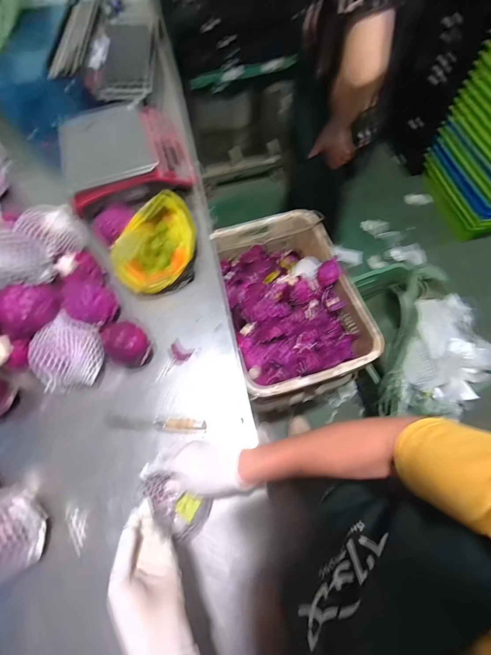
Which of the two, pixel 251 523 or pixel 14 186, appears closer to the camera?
pixel 251 523

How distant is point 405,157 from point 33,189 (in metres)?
2.169

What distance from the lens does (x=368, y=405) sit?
130.3 centimetres

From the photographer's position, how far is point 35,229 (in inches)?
24.51

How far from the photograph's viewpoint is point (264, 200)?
5.114 ft

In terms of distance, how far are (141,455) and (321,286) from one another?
73.8cm

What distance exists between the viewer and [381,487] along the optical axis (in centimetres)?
38.2

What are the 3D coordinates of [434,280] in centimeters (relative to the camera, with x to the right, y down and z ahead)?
(70.8, -17.6, 110.9)

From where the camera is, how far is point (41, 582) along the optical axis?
477 millimetres

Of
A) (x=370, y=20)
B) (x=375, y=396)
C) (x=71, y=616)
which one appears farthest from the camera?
(x=375, y=396)

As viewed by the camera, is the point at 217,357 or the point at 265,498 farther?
the point at 217,357

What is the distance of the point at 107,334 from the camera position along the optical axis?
0.556 m

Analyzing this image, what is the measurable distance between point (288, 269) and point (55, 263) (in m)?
0.704

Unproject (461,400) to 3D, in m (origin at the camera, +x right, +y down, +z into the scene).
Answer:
(0.767, 0.260, 1.052)

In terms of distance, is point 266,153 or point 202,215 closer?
point 202,215

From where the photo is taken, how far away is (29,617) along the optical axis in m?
0.461

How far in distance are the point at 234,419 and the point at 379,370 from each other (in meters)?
0.702

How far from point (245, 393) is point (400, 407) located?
703 millimetres

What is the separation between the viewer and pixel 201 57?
128.3cm

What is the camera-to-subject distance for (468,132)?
1675 mm

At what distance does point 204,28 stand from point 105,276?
1.196 meters

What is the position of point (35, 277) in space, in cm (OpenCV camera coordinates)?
(-42.1, -10.1, 59.5)

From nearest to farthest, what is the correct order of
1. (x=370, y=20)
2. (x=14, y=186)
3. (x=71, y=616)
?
(x=71, y=616) → (x=370, y=20) → (x=14, y=186)
